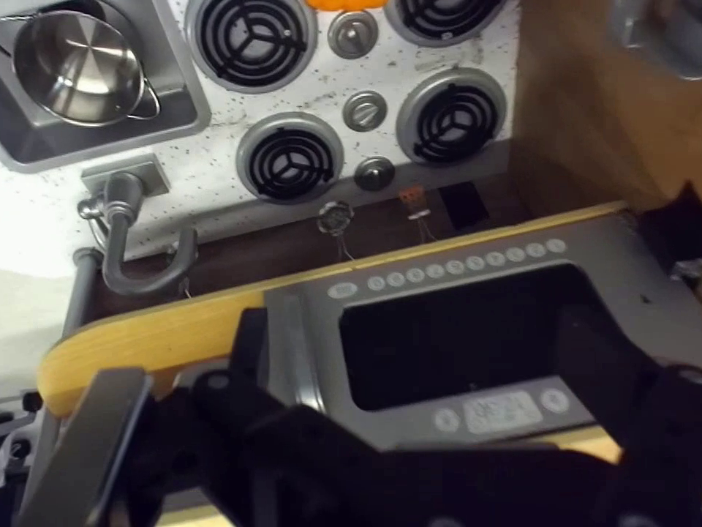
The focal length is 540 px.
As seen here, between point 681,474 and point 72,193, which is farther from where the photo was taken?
point 72,193

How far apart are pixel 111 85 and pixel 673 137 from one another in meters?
0.517

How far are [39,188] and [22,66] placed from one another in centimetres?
15.7

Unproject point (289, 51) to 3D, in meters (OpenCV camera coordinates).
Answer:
(-0.062, -0.215, 0.541)

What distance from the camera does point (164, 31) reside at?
1.692ft

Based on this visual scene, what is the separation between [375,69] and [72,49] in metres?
0.312

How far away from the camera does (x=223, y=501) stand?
10.9cm

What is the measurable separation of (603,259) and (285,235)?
398 millimetres

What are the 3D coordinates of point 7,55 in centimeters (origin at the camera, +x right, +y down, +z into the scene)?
(-35.1, -21.3, 53.2)

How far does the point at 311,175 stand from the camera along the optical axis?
2.101 ft

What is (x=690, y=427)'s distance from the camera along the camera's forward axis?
9.4 cm

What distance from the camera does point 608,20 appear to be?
0.412 metres

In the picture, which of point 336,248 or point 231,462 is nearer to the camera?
point 231,462

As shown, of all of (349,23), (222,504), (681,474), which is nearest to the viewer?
(681,474)

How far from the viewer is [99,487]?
0.081 meters

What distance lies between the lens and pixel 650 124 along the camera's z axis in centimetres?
39.6

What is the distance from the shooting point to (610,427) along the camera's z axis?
136mm

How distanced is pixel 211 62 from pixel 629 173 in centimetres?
39.9

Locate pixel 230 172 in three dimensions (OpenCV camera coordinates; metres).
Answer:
(-0.148, -0.111, 0.649)

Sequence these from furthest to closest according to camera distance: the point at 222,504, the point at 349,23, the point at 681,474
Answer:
the point at 349,23 > the point at 222,504 > the point at 681,474

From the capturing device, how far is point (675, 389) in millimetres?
114

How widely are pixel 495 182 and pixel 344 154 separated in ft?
0.626

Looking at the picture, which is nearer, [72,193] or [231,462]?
[231,462]
